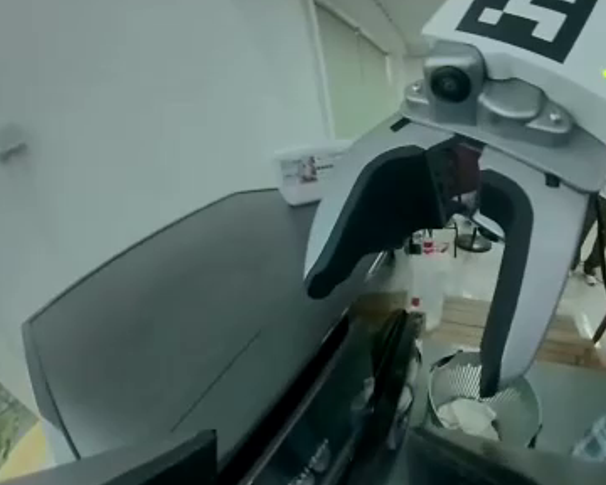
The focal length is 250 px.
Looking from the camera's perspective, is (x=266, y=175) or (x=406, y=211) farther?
(x=266, y=175)

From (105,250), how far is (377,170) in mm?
910

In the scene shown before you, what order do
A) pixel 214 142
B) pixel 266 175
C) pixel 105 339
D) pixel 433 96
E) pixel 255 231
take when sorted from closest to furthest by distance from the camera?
pixel 433 96, pixel 105 339, pixel 255 231, pixel 214 142, pixel 266 175

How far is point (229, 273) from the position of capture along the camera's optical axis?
0.921ft

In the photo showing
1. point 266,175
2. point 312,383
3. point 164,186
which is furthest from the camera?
point 266,175

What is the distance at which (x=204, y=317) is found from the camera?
0.706ft

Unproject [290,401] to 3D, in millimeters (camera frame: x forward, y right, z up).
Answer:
(133, -8, -96)

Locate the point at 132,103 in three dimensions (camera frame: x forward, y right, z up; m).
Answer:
(0.783, -0.582, 0.512)

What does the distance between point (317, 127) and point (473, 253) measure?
1793 mm

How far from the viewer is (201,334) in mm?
195

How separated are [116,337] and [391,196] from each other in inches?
10.90

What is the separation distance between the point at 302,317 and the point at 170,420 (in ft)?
0.393

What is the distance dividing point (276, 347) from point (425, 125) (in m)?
0.170

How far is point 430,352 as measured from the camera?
95.3 cm

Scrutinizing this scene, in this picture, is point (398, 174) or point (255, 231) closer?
point (398, 174)

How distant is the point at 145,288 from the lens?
295 mm

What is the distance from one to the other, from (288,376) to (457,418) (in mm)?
943

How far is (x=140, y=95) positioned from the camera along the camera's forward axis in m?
0.807

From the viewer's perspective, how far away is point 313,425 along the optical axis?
0.455 feet

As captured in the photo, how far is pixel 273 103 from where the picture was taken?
1470 mm

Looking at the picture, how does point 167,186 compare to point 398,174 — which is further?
point 167,186

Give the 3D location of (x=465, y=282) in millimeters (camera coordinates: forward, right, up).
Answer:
(1805, 1300, -265)

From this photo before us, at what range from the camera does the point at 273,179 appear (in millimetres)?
1510
